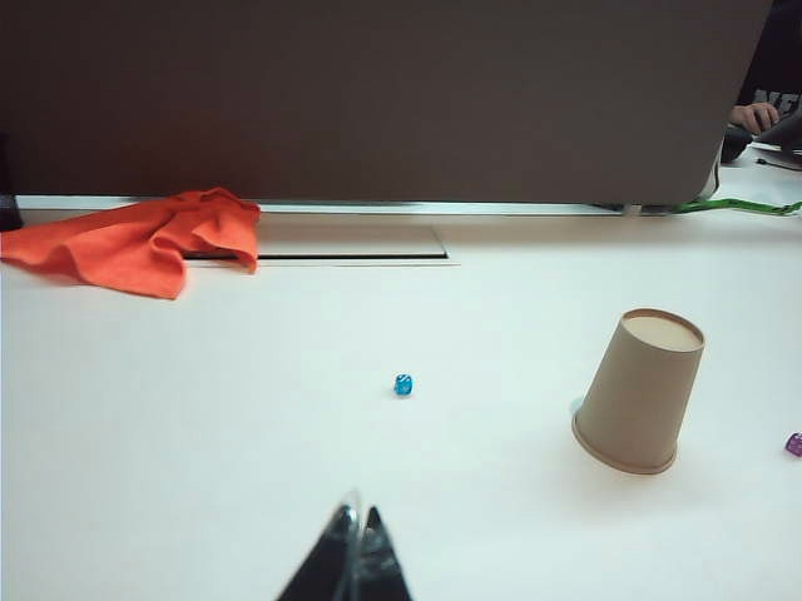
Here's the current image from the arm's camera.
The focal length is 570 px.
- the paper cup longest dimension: 11.2 cm
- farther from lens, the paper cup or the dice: The dice
